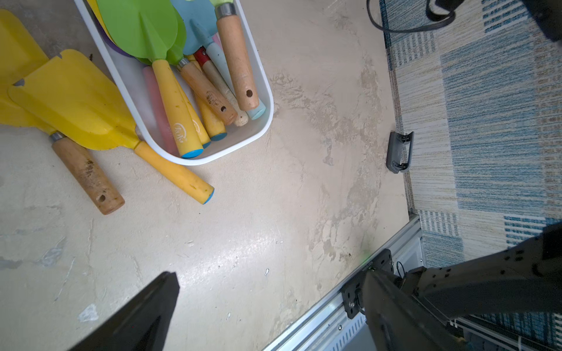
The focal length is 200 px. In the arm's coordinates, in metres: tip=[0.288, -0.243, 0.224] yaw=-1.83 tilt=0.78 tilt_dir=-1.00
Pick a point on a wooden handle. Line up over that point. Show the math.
Wooden handle: at (75, 156)
Spot straight below the gripper: (186, 221)
Error right in the picture ≈ -0.109 m
Error up in the picture ≈ 0.071 m
Picture right, in the arm's axes = (cos(yaw), sin(yaw)) = (cos(-1.83), sin(-1.83)) = (-0.256, -0.967)
Picture up, in the arm's axes = (-sin(yaw), cos(yaw)) = (0.967, -0.256)
Move = error right * picture right + error up * picture up = -0.109 * (-0.256, -0.967) + 0.071 * (0.967, -0.256) = (0.097, 0.087) m
New position = tip + move = (0.288, -0.243) + (0.097, 0.087) = (0.385, -0.156) m
Distance to move = sqrt(0.097^2 + 0.087^2) = 0.130 m
Lined up before moving (within 0.02 m)? 0.130 >= 0.02, so no
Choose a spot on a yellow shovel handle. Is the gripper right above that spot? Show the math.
Yellow shovel handle: at (178, 174)
Spot straight below the gripper: (186, 221)
Error right in the picture ≈ -0.016 m
Error up in the picture ≈ 0.057 m
Picture right, in the arm's axes = (cos(yaw), sin(yaw)) = (cos(-1.83), sin(-1.83)) = (-0.256, -0.967)
Picture up, in the arm's axes = (-sin(yaw), cos(yaw)) = (0.967, -0.256)
Move = error right * picture right + error up * picture up = -0.016 * (-0.256, -0.967) + 0.057 * (0.967, -0.256) = (0.059, 0.001) m
New position = tip + move = (0.288, -0.243) + (0.059, 0.001) = (0.347, -0.242) m
Distance to move = sqrt(0.059^2 + 0.001^2) = 0.059 m
Lined up (within 0.02 m)? 0.059 >= 0.02, so no
